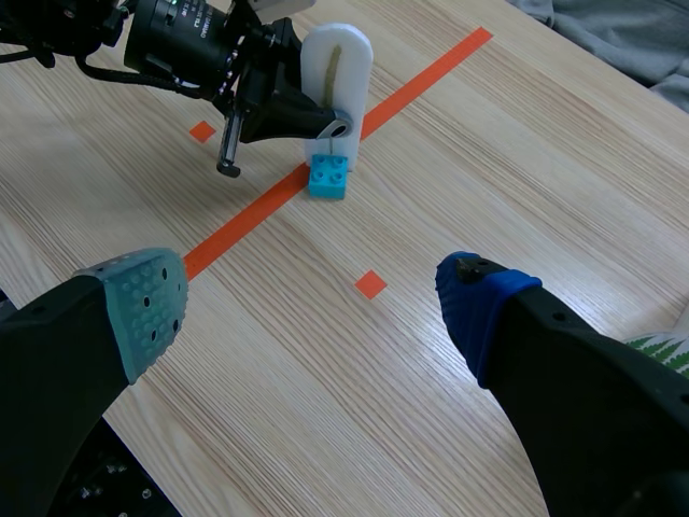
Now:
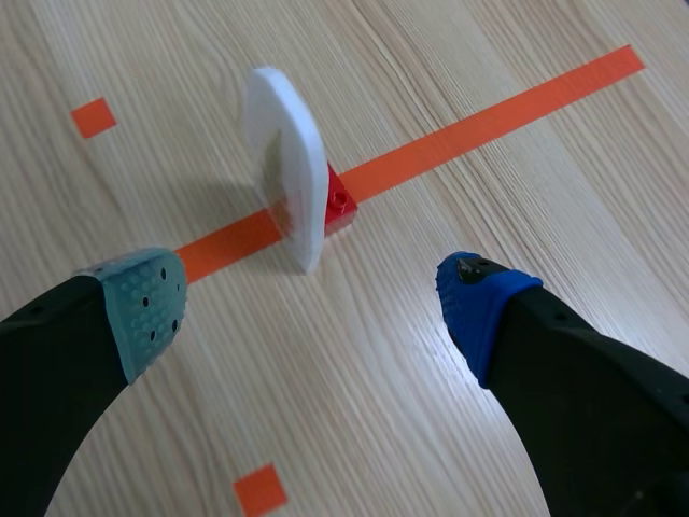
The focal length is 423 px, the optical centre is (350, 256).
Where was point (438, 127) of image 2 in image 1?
[394, 91]
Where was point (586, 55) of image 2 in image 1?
[460, 37]
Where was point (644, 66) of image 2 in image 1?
[493, 35]
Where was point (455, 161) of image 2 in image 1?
[410, 104]
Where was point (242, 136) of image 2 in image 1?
hidden
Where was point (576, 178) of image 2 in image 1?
[477, 97]
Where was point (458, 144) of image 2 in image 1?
[408, 96]
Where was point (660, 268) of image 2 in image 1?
[537, 129]
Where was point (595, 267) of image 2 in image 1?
[503, 137]
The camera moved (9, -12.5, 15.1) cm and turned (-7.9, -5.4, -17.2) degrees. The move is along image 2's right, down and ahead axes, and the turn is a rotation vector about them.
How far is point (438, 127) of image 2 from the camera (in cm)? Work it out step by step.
In image 1: (394, 91)
Lens distortion: small
Corrected for the turn = (394, 91) rotated by (7.9, 5.4, 17.2) degrees = (499, 45)
Parallax in y = 45 − 127 = -82 px
Pixels from centre = 45 − 256 = -211 px
Depth = (focal length × move down − pixels from centre × move ahead) / parallax = (423 × (-12.5) − (-211) × 15.1) / (-82) = (-5287.5 − (-3186.1)) / (-82) = -2101.4 / (-82) = 25.6 cm
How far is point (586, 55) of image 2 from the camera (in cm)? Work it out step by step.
In image 1: (460, 37)
Lens distortion: small
Corrected for the turn = (460, 37) rotated by (7.9, 5.4, 17.2) degrees = (592, 3)
Parallax in y = 3 − 55 = -52 px
Pixels from centre = 3 − 256 = -253 px
Depth = (focal length × move down − pixels from centre × move ahead) / parallax = (423 × (-12.5) − (-253) × 15.1) / (-52) = (-5287.5 − (-3820.3)) / (-52) = -1467.2 / (-52) = 28.2 cm
